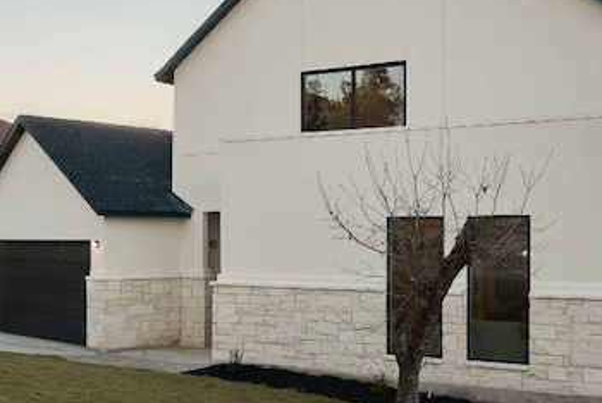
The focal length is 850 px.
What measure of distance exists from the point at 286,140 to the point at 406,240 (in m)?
3.22

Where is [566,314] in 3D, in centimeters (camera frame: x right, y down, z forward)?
(422, 179, 1387)

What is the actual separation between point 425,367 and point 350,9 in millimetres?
7560

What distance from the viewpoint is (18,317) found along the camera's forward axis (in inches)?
862

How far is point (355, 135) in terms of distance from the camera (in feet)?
52.7

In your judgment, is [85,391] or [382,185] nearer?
[85,391]

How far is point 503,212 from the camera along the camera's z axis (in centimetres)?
1458

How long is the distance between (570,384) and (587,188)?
314cm

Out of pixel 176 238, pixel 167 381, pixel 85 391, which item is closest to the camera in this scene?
pixel 85 391

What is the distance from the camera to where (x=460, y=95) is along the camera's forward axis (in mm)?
16907

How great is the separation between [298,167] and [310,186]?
453mm

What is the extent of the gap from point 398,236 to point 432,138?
1866 mm

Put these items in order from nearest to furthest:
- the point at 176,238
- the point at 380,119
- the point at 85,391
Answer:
the point at 85,391 < the point at 380,119 < the point at 176,238

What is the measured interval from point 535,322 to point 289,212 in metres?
5.03

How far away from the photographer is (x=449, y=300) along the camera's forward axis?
580 inches

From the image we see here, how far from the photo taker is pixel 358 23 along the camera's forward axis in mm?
17738

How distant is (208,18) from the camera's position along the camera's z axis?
64.1 feet

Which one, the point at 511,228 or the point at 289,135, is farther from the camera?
the point at 289,135

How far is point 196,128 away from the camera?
2050cm

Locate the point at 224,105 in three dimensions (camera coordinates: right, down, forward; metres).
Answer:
(-1.80, -2.24, 19.84)

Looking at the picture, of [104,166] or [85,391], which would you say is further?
[104,166]

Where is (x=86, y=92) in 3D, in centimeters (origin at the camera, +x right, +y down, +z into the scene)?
(-1139, -581, 4452)

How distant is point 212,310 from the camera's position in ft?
61.0
